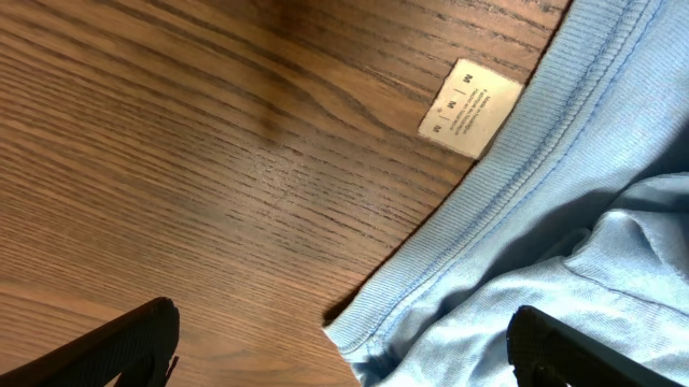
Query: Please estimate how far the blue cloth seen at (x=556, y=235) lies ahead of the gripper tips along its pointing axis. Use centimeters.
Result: 4.2 centimeters.
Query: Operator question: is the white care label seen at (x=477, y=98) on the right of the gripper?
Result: Yep.
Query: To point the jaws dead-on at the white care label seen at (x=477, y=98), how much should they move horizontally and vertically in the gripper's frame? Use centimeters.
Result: 4.1 centimeters right, 5.2 centimeters up.
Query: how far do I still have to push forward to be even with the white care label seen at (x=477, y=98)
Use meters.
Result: 0.039 meters.
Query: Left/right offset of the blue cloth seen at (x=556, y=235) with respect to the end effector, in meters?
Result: 0.082 meters right.
